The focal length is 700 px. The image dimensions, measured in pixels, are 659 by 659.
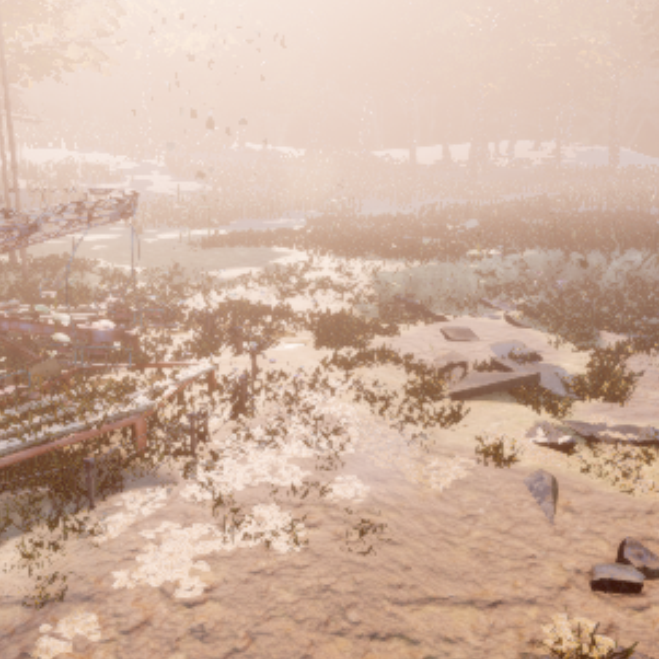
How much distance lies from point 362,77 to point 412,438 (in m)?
59.0

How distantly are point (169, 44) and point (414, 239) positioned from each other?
47.6 meters

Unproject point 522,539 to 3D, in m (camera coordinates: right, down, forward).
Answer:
(2.59, 2.80, 9.48)

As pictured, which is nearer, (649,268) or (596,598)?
(596,598)

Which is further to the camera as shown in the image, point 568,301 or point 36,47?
point 36,47

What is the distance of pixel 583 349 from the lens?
1761 cm

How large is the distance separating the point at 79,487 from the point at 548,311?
51.1ft

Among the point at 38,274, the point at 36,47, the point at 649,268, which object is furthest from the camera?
the point at 36,47

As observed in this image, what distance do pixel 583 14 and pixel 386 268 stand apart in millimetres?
51715

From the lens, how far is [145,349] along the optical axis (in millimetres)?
16477

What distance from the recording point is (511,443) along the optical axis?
12.5 metres

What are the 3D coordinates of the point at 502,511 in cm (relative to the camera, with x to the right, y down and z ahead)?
(252, 261, 1023)

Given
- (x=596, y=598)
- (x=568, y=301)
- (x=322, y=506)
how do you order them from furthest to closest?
(x=568, y=301) → (x=322, y=506) → (x=596, y=598)

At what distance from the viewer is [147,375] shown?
15.7 m

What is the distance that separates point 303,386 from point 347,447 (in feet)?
10.8

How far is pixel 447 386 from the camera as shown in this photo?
1566cm

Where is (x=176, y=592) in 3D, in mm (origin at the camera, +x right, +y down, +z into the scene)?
(-1683, 2883, 7900)

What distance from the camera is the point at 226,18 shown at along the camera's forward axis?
6326 centimetres

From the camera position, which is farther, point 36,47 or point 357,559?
point 36,47

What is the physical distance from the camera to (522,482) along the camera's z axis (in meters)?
11.1

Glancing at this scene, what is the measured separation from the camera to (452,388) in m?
15.4

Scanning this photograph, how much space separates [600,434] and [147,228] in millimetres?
32401

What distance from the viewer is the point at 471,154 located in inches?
2948
